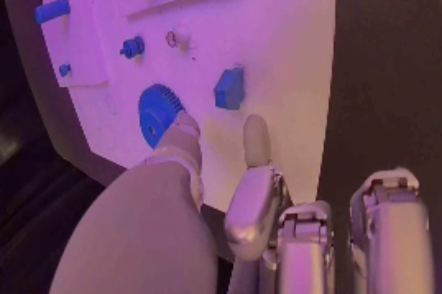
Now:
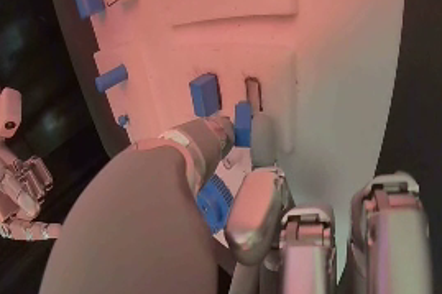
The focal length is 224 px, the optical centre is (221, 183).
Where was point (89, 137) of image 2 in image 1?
[40, 147]
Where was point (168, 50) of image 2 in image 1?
out of view
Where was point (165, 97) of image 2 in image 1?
[106, 16]
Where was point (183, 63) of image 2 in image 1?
out of view
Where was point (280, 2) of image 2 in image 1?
out of view
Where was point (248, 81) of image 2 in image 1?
out of view
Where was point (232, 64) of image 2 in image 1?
out of view
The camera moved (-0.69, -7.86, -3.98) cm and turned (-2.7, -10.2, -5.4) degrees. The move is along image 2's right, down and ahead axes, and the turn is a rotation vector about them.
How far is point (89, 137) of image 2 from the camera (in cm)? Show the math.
Same point in image 1: (40, 147)
Lens distortion: too large to triangulate
Depth by eye ≈ 122.1 cm
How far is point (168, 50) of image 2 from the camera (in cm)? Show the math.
Same point in image 1: out of view, so can't triangulate
Depth by eye ≈ 19.1 cm
